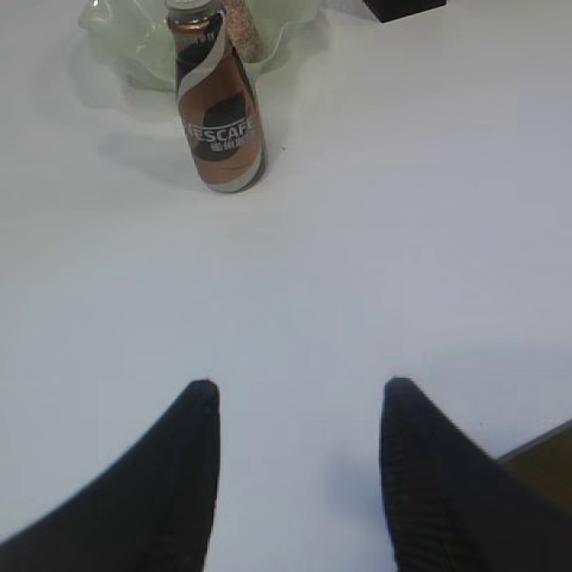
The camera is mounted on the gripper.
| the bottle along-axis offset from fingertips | 30.7 cm. |
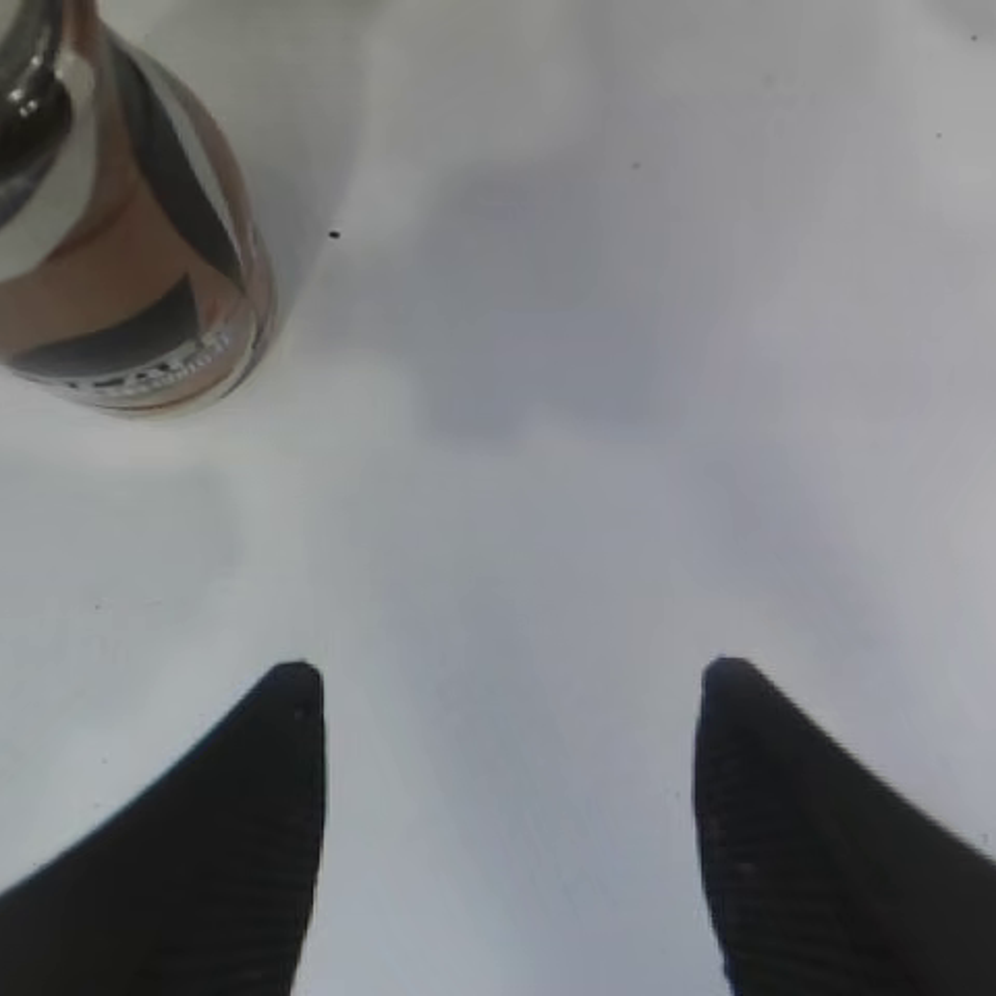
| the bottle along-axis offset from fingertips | 2.8 cm. |
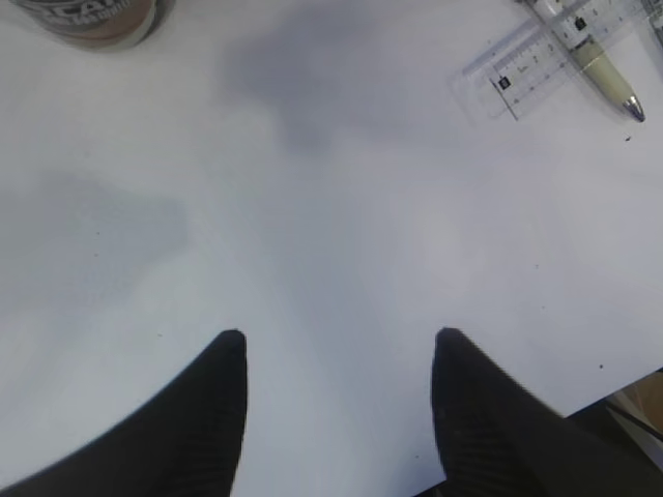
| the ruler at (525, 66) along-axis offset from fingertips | 17.5 cm. |
